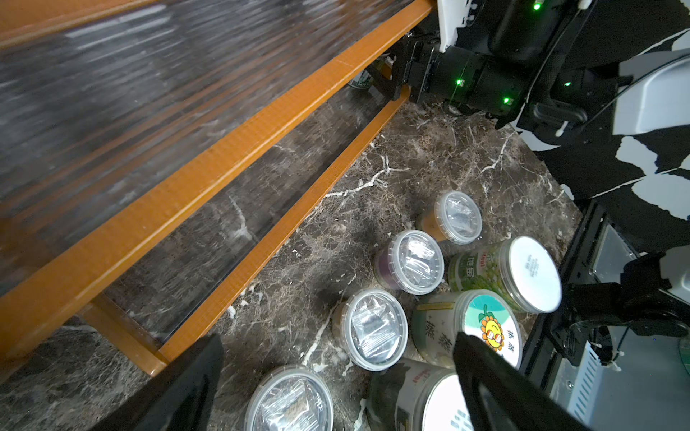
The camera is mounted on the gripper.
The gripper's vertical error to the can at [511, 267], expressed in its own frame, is 9 cm down.
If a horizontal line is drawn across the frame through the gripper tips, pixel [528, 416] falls below it.
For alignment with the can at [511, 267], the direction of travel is right.
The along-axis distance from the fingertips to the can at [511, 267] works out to 16 cm.
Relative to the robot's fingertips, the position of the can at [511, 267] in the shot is higher.
